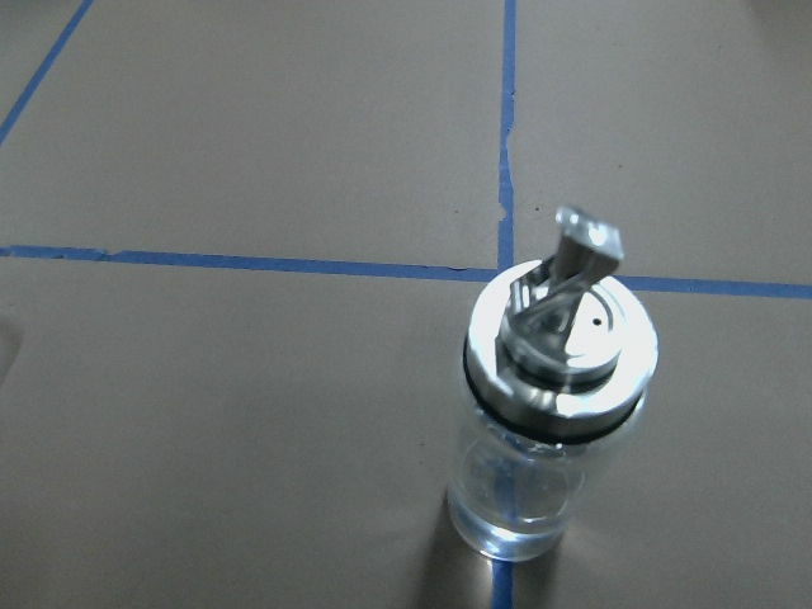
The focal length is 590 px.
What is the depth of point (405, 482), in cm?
30.5
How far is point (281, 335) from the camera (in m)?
0.355
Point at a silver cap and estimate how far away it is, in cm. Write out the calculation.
Pixel: (562, 341)
Opposite edges: (504, 273), (637, 401)
Apparent size = sqrt((637 - 504)^2 + (401 - 273)^2) = 185 px
Physical size: about 5.0 cm
Distance from the camera = focal length * physical size / apparent size = 590 * 5.0 / 185 = 15.9 cm
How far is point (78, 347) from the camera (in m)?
0.356
